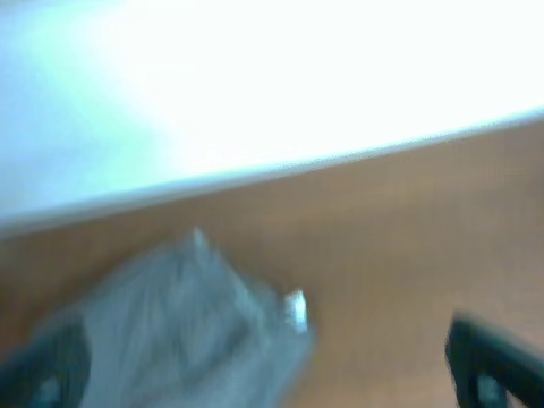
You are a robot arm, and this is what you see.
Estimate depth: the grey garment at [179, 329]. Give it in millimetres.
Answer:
Maybe 450mm.
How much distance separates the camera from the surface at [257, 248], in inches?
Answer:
Looks like 25in.
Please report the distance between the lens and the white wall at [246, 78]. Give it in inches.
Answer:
Roughly 22in from the viewpoint.
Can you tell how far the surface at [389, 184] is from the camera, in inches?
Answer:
Looks like 27in.
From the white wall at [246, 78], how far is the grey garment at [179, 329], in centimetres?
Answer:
It comes to 38cm.
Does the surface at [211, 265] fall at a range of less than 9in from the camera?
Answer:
no
